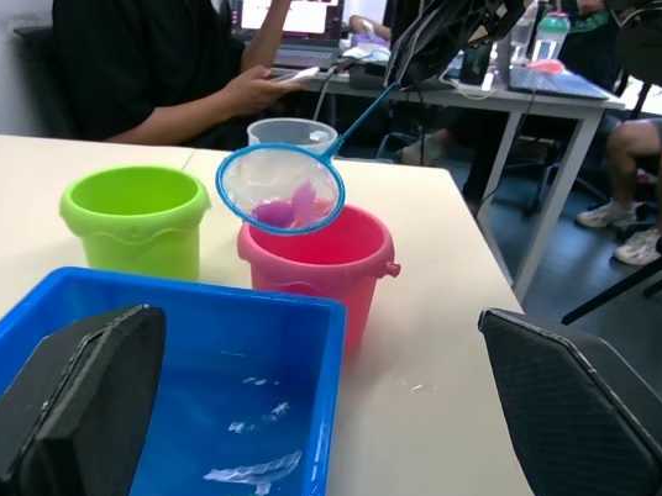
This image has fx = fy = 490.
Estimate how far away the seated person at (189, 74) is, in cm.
93.2
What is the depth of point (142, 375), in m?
0.086
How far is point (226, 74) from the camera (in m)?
1.050
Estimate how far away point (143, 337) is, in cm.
8.6
